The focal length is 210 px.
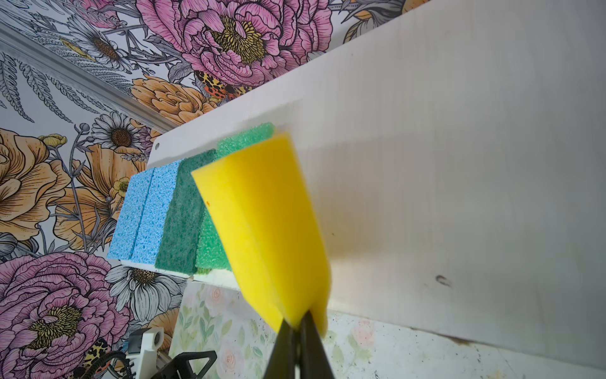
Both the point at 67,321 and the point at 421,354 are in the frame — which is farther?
the point at 67,321

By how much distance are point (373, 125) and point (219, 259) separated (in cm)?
15.1

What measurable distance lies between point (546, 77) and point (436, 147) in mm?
55

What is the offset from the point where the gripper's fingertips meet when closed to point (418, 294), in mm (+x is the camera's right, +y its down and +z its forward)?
(62, -4, 15)

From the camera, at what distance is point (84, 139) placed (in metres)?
0.58

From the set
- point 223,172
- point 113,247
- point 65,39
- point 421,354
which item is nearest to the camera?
point 223,172

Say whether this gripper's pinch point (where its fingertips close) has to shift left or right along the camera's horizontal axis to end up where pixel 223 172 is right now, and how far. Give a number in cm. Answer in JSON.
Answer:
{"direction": "left", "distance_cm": 2.7}

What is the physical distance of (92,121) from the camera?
59.2cm

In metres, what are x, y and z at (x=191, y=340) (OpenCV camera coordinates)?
(-0.343, 0.427, 0.683)

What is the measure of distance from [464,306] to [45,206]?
2.706 feet

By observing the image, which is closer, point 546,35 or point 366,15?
point 546,35

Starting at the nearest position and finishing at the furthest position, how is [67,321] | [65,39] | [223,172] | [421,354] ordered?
[223,172], [421,354], [65,39], [67,321]

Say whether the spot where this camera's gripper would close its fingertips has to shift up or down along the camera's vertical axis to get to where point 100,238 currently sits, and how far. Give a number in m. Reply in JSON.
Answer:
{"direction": "down", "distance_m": 0.058}

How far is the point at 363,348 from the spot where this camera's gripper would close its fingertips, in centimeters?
42.2

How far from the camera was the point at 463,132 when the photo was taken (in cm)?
11.9

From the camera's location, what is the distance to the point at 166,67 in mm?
497

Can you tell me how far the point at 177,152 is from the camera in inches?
11.97

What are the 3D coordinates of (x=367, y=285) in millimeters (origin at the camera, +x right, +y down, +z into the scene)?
(41, 48, 125)

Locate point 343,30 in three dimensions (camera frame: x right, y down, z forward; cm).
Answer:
(7.6, -25.3, 34.4)

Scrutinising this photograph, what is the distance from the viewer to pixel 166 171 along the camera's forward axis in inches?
10.98

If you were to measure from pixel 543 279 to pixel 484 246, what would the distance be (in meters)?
0.02

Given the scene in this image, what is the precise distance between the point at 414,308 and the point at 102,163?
0.81 metres

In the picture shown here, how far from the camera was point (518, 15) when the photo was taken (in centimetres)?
12.0

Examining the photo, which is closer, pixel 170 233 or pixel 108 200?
pixel 170 233

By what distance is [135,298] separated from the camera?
2.245 feet

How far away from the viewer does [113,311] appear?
0.64 metres

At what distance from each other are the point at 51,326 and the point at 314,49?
870 mm
